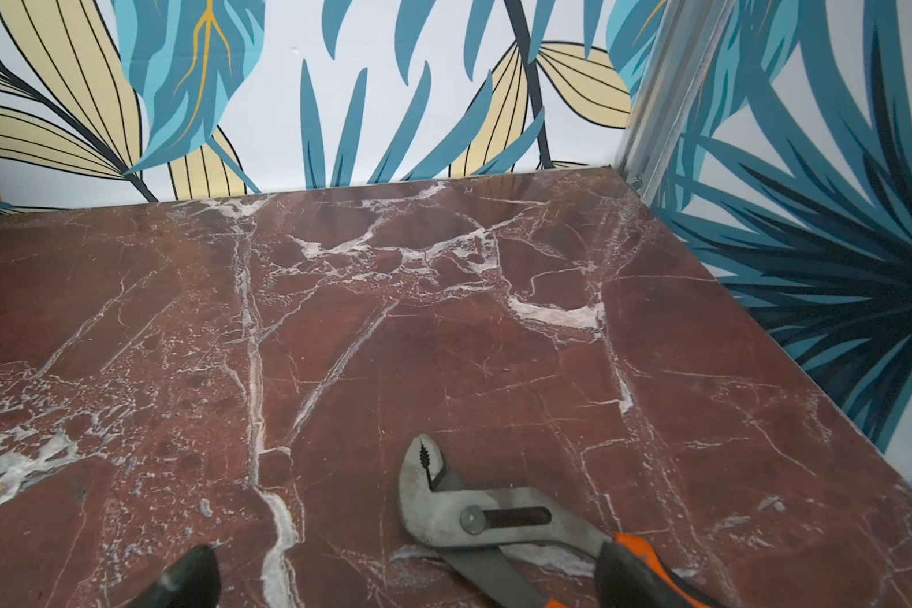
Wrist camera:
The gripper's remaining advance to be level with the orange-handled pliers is 57 mm.
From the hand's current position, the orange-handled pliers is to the right.
